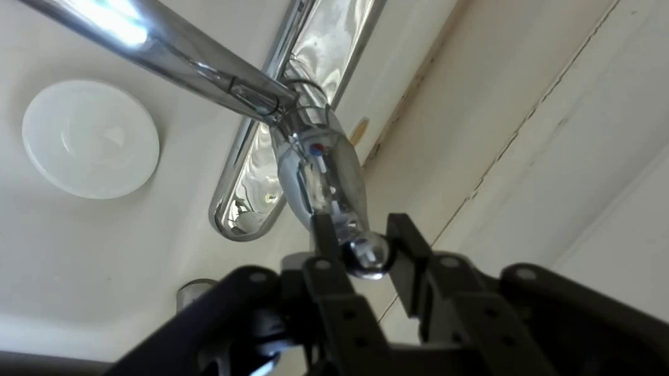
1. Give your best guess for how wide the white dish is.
roughly 13.9 centimetres
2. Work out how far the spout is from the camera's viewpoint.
roughly 18.4 centimetres
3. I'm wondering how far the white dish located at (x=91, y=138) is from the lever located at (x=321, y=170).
roughly 33.8 centimetres
